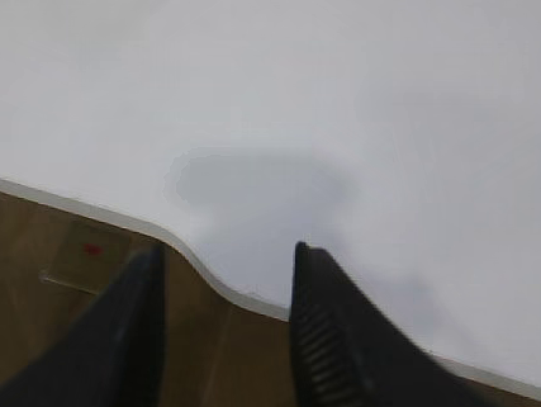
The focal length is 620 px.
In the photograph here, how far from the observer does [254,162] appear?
37.3 cm

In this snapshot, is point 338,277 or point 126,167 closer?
point 338,277

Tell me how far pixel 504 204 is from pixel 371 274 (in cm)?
9.8

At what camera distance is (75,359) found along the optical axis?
0.08m

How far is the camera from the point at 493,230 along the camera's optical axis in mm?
370

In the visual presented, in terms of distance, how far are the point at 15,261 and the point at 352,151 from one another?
3.090 feet

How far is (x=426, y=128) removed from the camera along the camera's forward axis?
1.324 ft

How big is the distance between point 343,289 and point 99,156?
28.7 centimetres

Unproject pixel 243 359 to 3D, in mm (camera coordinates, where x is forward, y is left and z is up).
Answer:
(1086, 46, -265)

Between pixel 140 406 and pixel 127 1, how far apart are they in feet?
1.27

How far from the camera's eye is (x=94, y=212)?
351 mm

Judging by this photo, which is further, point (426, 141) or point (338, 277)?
point (426, 141)

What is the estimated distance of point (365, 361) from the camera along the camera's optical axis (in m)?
0.08

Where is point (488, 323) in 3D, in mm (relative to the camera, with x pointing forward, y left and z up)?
(340, -113, -62)

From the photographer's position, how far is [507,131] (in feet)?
1.35

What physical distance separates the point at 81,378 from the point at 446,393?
1.70 inches

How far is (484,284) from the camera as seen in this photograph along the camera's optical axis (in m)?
0.35

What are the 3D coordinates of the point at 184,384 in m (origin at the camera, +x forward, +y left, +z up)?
(1.054, 0.144, -0.300)

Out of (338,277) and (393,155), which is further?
(393,155)

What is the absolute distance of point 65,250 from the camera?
1177 millimetres
